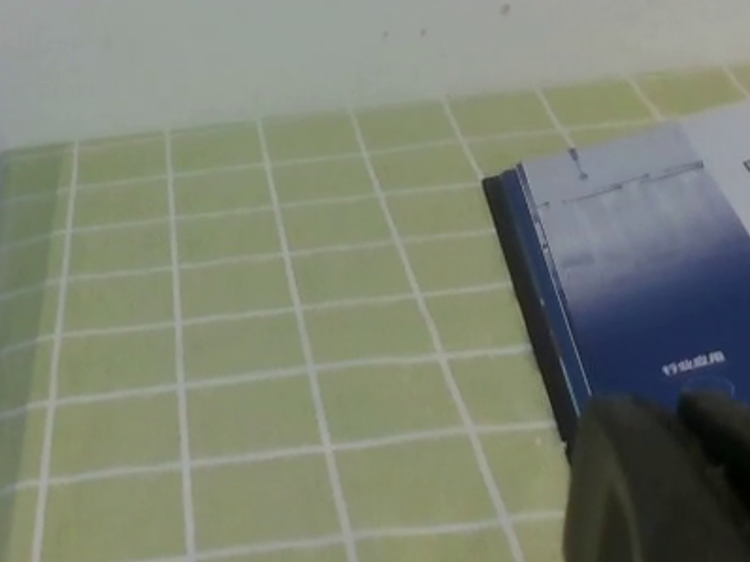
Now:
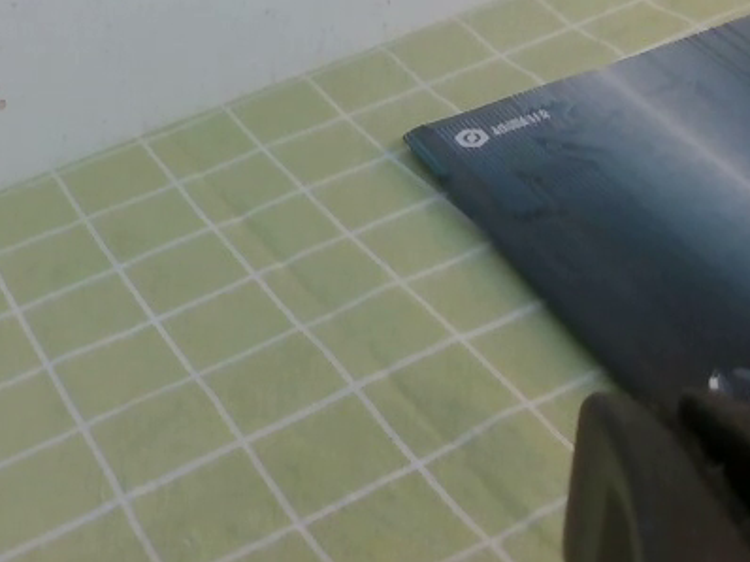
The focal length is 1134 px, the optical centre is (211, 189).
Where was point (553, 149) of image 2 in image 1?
out of view
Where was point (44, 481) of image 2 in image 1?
[497, 307]
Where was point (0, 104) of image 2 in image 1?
[506, 7]
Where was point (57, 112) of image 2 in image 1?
[555, 28]
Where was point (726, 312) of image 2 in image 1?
out of view
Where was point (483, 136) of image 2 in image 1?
out of view
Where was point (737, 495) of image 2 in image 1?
on the gripper
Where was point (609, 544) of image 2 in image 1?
on the gripper
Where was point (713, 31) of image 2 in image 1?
out of view
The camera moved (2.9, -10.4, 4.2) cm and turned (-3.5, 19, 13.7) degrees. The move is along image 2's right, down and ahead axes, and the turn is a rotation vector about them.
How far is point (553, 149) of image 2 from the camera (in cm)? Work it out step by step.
Same point in image 1: out of view, so can't triangulate
Depth by eye ≈ 58.5 cm
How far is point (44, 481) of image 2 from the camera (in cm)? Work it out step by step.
Same point in image 1: (497, 307)
Lens distortion: small
Without the rotation = (497, 307) rotated by (3.5, -19, -13.7) degrees = (129, 210)
Shift in y = 210 - 481 = -271 px
Pixels from centre = 210 - 189 = 21 px
Depth = (focal length * move down - pixels from centre * move ahead) / shift = (1134 * (-10.4) - 21 * 4.2) / (-271) = (-11793.6 - 88.2) / (-271) = -11881.8 / (-271) = 43.8 cm
